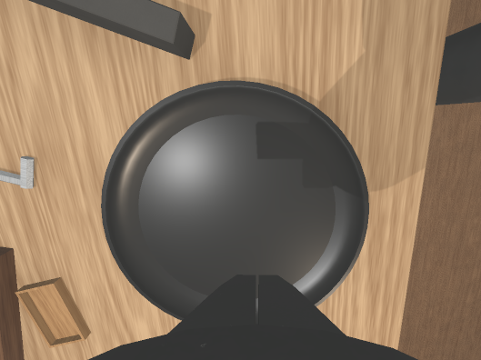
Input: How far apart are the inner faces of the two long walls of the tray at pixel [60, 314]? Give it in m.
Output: About 0.036 m
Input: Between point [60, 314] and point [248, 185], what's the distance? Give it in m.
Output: About 0.246 m
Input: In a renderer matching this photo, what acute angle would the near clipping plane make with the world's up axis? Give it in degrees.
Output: About 77 degrees
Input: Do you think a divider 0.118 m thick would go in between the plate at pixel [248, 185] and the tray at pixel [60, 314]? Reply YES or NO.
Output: NO
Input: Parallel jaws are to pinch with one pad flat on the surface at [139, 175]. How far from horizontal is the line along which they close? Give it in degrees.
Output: About 70 degrees
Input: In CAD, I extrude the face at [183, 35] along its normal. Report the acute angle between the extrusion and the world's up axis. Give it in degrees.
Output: About 90 degrees
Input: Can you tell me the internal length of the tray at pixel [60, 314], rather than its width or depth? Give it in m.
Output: About 0.068 m
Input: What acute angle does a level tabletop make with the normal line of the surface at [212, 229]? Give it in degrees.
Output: About 90 degrees
